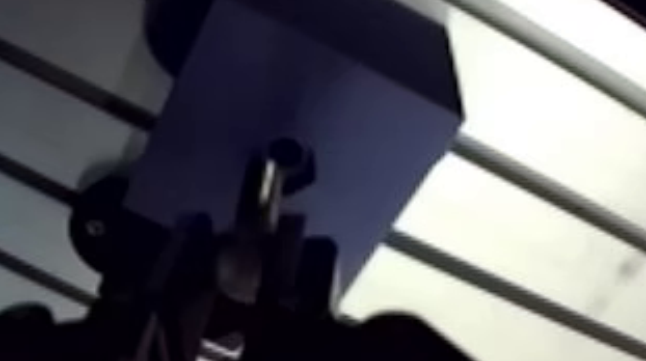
Question: For this photo, is the point at (271, 96) or the point at (44, 73) closer to the camera?
Answer: The point at (271, 96).

Question: How far is the slim dark bolt located at (264, 196) from where the picture was taken?
Answer: 7.7 inches.

Question: Along the viewing direction, how far away is the point at (156, 218)?
Answer: 9.3 inches.

Question: Looking at this photo, is the point at (433, 79) or the point at (115, 125) farther from where the picture was taken?
Answer: The point at (115, 125).

Question: The point at (115, 125) and the slim dark bolt located at (264, 196): distance?
Answer: 5.0 inches.

Question: The point at (640, 200) — depth?
Answer: 11.9 inches.

